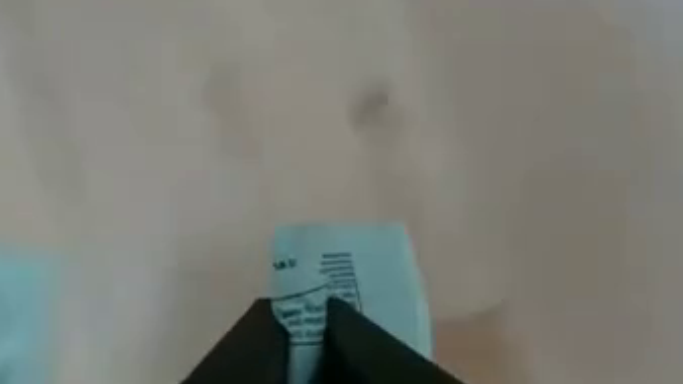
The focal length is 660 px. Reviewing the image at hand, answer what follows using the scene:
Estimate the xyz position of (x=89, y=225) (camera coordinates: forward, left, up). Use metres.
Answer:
(0.150, 0.060, -0.008)

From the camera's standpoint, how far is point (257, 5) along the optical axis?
148mm

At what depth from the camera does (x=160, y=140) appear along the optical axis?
149 millimetres

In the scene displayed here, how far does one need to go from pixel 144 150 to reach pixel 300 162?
3.7 centimetres

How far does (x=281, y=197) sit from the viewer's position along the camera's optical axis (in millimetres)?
147

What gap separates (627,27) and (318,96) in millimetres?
64

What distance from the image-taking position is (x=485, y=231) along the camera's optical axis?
14.4cm

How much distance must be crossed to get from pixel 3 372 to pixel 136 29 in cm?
9.0

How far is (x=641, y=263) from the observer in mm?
142

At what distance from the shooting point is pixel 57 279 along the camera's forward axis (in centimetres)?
15.0

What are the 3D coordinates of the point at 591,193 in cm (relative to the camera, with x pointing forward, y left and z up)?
(14.2, -5.0, 0.0)

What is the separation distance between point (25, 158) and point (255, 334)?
95 millimetres

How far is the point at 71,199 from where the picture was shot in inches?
5.91

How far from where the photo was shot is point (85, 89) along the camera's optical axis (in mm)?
150

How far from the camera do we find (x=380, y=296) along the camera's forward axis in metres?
0.11

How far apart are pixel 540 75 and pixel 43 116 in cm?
11.3

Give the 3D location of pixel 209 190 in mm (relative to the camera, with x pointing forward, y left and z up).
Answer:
(148, 31, 0)

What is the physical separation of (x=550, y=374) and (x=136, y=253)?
3.72 inches
